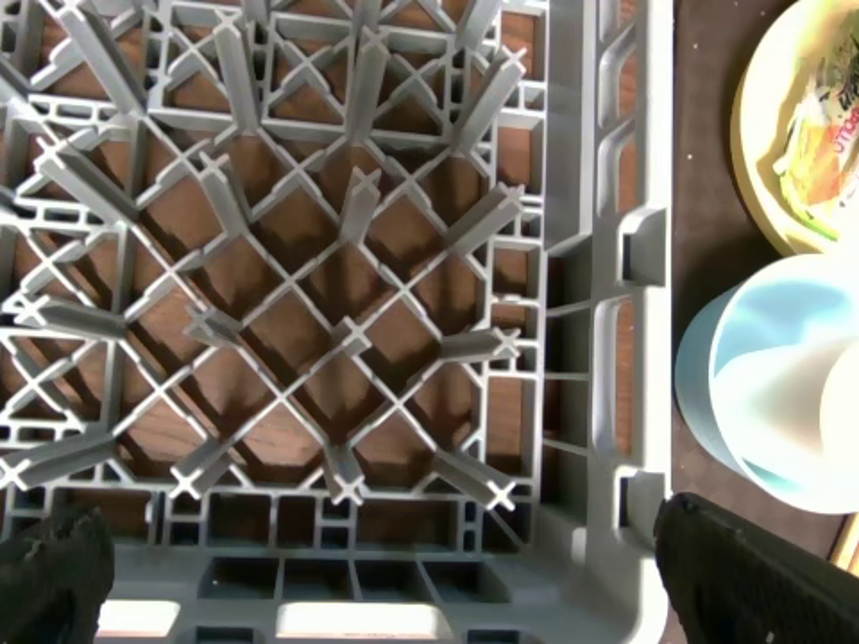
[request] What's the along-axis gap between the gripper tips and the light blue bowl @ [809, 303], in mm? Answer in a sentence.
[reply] The along-axis distance from the fingertips to the light blue bowl @ [809, 303] works out to 199 mm.
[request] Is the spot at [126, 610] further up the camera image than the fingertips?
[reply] No.
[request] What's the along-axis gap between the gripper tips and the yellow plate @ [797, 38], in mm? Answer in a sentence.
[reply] The along-axis distance from the fingertips to the yellow plate @ [797, 38] works out to 286 mm.
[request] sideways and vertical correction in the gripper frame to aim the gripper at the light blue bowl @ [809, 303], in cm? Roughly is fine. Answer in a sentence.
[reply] To line the gripper up with the light blue bowl @ [809, 303] in its own frame, it should move 22 cm to the right and 5 cm down.
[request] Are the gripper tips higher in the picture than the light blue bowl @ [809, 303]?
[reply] No.
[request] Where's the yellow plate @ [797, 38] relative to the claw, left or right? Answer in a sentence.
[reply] The yellow plate @ [797, 38] is positioned to the gripper's right.
